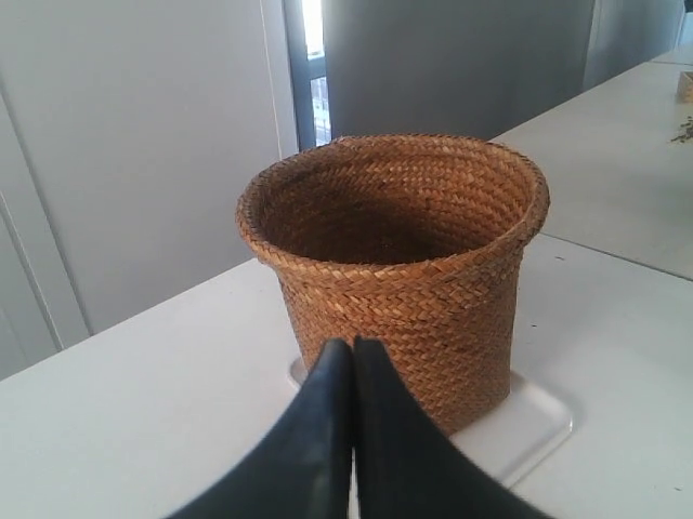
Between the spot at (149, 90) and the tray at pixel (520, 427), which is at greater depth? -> It's the spot at (149, 90).
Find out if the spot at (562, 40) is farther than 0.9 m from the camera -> Yes.
